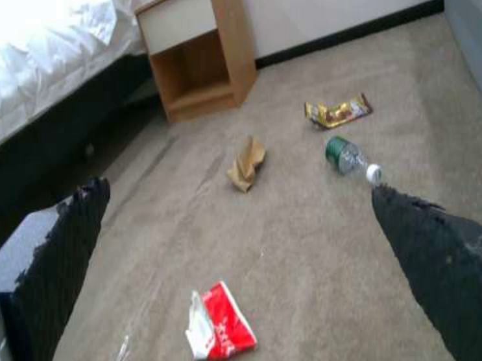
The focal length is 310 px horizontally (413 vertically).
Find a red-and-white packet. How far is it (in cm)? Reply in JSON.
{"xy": [219, 333], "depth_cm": 57.3}
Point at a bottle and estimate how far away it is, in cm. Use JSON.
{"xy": [342, 153], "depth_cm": 77.1}
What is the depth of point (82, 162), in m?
1.74
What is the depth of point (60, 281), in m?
0.09
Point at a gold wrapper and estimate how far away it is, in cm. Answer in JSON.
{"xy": [329, 117], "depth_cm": 100.7}
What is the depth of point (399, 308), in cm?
50.2
